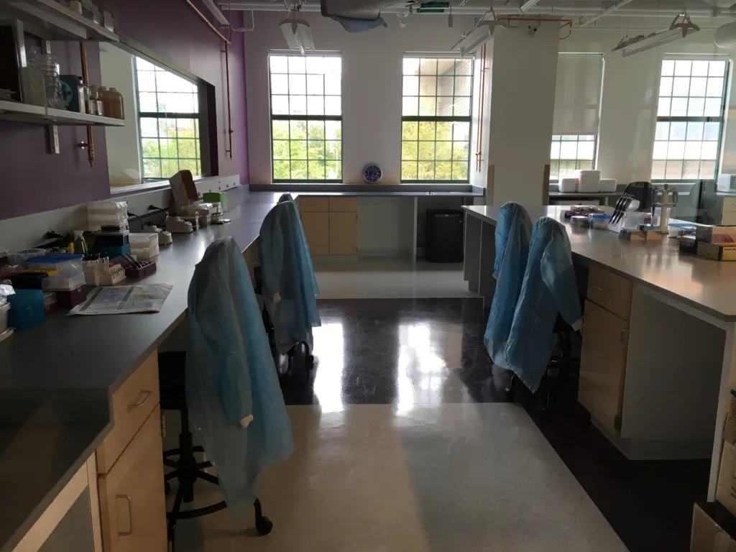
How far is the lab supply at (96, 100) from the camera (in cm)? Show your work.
Opposite edges: (94, 85), (96, 115)
Actual span ≈ 12.6 cm
Span in pixels = √((96 − 94)² + (115 − 85)²) = 30 px
Focal length ≈ 620 px
Depth = focal length × actual span / span in pixels = 620 × 12.6 / 30 = 260.4 cm
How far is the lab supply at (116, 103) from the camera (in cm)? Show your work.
Opposite edges: (115, 88), (116, 118)
Actual span ≈ 14.3 cm
Span in pixels = √((116 − 115)² + (118 − 88)²) = 30 px
Depth = focal length × actual span / span in pixels = 620 × 14.3 / 30 = 295.5 cm
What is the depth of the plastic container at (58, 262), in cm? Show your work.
Opposite edges: (26, 261), (82, 261)
Actual span ≈ 19.8 cm
Span in pixels = 82 − 26 = 56 px
Depth = focal length × actual span / span in pixels = 620 × 19.8 / 56 = 219.2 cm
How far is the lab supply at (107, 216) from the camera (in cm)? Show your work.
Opposite edges: (86, 214), (127, 214)
Actual span ≈ 21.3 cm
Span in pixels = 127 − 86 = 41 px
Depth = focal length × actual span / span in pixels = 620 × 21.3 / 41 = 322.1 cm
